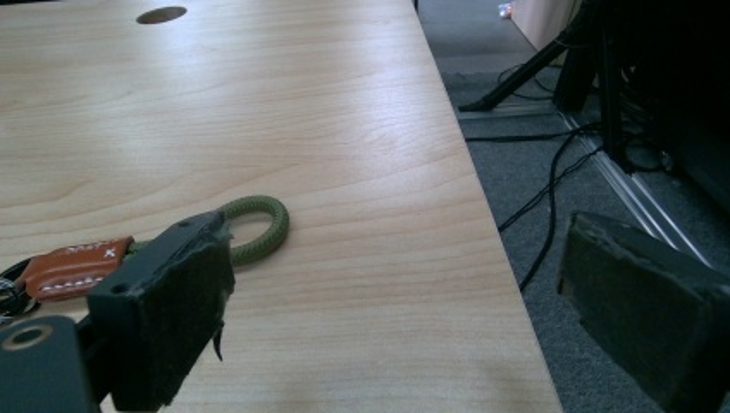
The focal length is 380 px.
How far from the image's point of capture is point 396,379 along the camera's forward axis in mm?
116

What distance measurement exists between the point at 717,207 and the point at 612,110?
366 millimetres

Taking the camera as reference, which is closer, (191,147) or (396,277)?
(396,277)

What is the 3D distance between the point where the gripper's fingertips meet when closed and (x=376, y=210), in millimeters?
54

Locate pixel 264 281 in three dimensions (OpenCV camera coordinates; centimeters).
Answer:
(-3.8, 2.9, 14.4)

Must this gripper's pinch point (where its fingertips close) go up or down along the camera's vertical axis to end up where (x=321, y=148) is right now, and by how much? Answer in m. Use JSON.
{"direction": "up", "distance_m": 0.037}

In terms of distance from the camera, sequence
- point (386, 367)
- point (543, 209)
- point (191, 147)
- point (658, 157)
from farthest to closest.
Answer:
point (658, 157)
point (543, 209)
point (191, 147)
point (386, 367)

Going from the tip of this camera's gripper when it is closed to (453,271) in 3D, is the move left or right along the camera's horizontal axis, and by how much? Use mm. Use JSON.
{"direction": "right", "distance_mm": 25}

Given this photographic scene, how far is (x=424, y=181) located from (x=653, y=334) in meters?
0.119

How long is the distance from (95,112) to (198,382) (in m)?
0.214

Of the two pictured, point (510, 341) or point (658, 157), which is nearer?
point (510, 341)

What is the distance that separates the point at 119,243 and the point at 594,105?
60.65 inches

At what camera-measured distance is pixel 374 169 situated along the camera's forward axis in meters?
0.186

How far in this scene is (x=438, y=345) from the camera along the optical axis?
0.401 ft

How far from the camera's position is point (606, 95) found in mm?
1112

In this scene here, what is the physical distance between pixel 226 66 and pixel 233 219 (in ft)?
0.545

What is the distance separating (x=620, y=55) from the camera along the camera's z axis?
3.569 ft

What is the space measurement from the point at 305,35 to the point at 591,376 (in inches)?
30.22

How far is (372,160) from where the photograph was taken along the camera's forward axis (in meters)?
0.191

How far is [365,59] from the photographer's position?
274 millimetres

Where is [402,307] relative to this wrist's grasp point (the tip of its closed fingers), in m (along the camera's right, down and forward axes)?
(0.005, 0.029, 0.020)

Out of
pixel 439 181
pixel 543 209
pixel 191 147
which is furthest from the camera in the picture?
pixel 543 209

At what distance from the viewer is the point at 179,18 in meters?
0.367

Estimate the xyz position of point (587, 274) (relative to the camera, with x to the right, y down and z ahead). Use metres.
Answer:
(0.048, 0.015, 0.080)

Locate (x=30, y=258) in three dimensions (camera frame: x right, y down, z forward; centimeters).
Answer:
(-13.7, 2.2, 15.3)

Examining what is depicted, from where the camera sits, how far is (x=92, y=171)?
0.201 metres
